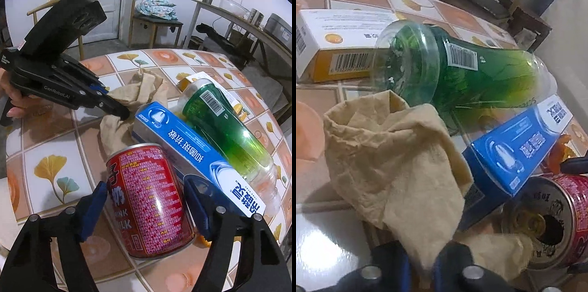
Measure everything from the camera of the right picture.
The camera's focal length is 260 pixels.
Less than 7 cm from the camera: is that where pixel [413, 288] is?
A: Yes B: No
B

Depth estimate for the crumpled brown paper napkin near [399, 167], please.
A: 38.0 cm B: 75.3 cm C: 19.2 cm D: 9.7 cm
D

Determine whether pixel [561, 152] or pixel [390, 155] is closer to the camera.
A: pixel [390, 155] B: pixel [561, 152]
A

